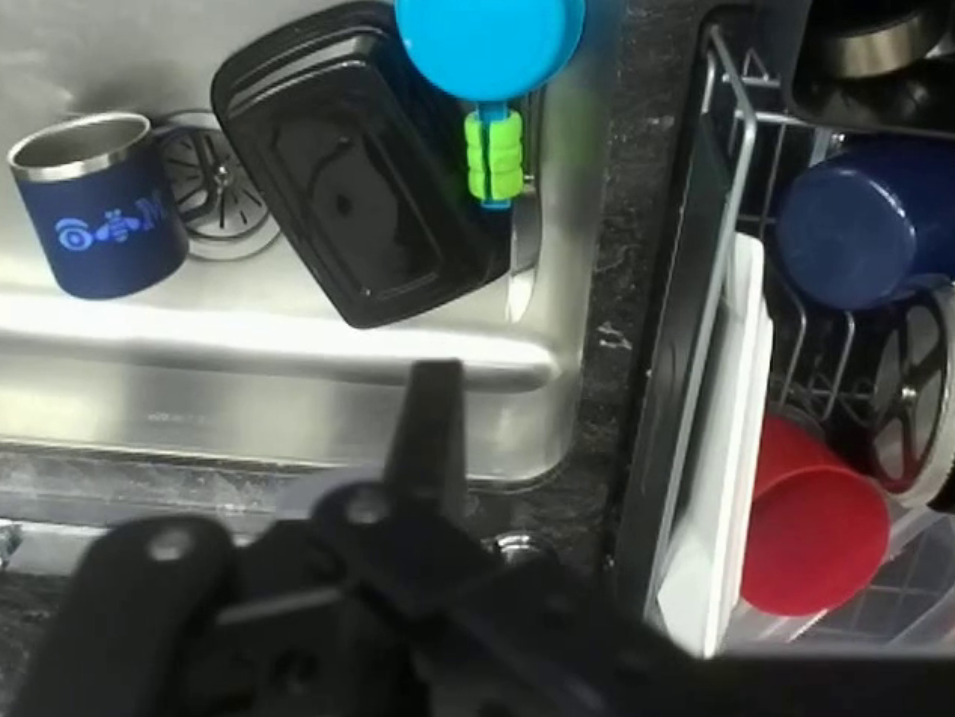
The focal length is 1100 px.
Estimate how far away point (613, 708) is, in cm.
8.1
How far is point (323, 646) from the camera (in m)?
0.114
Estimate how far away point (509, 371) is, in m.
0.807
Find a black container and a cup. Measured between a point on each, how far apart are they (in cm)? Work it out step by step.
Black container: pixel (341, 125), depth ≈ 69.2 cm
Cup: pixel (86, 163), depth ≈ 67.1 cm
Offset across the image ≈ 15.2 cm
Depth offset = 69.2 - 67.1 = 2.1 cm
Straight-line distance = sqrt(offset across the image^2 + depth offset^2) = sqrt(15.2^2 + 2.1^2) = 15.3 cm
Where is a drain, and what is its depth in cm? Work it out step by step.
Position in the image: (220, 201)
Opposite edges: (191, 110), (240, 258)
Apparent size = sqrt((240 - 191)^2 + (258 - 110)^2) = 156 px
Physical size ≈ 11.2 cm
Depth = focal length * physical size / apparent size = 1100 * 11.2 / 156 = 79.0 cm
